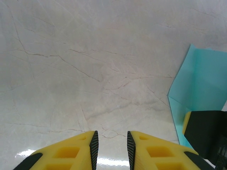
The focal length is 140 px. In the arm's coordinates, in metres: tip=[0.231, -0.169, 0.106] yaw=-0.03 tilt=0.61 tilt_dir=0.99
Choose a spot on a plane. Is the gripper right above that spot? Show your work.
Plane: pixel (201, 95)
Going straight down, the gripper lands at: (87, 116)
Gap right in the image ≈ 0.182 m
Gap up in the image ≈ 0.025 m
Image right, in the arm's axes = (cos(yaw), sin(yaw)) = (cos(-0.03), sin(-0.03)) = (1.000, -0.030)
Image up, in the arm's axes = (-sin(yaw), cos(yaw)) = (0.030, 1.000)
Move = gap right × image right + gap up × image up = 0.182 × (1.000, -0.030) + 0.025 × (0.030, 1.000) = (0.183, 0.020) m
Goal = tip + move = (0.231, -0.169) + (0.183, 0.020) = (0.414, -0.149) m
Distance to move = √(0.183² + 0.020²) = 0.184 m
Lined up (within 0.02 m)? 0.184 ≥ 0.02, so no
